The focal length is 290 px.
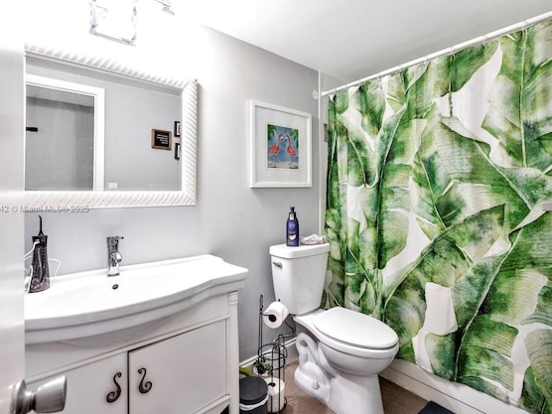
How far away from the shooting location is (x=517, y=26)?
1290mm

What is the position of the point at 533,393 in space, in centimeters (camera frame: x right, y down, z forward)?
(116, 84, 128)

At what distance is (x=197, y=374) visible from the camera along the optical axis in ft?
3.94

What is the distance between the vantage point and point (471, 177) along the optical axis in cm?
143

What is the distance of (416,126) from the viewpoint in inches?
64.4

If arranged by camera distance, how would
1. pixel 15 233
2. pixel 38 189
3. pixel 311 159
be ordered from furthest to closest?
pixel 311 159 → pixel 38 189 → pixel 15 233

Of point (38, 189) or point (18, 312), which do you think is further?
point (38, 189)

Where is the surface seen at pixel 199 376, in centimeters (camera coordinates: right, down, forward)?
(-32, 71, 121)

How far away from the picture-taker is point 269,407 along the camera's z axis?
154 cm

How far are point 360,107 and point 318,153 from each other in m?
0.45

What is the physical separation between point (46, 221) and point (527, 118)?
2.12 metres

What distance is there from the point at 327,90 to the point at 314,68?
195mm

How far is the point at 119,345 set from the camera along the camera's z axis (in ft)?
3.33

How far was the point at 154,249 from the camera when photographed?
149 cm

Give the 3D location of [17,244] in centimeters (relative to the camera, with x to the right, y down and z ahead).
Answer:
(-40, 6, 46)

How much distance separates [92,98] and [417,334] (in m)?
2.06

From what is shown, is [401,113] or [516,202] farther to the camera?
[401,113]

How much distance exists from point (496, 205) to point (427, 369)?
98cm

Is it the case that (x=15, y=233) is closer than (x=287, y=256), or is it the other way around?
(x=15, y=233)

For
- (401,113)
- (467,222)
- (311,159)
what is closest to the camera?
(467,222)

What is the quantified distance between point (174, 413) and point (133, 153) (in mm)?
1144

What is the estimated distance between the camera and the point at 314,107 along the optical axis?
7.23 ft

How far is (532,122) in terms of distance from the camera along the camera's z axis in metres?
1.26
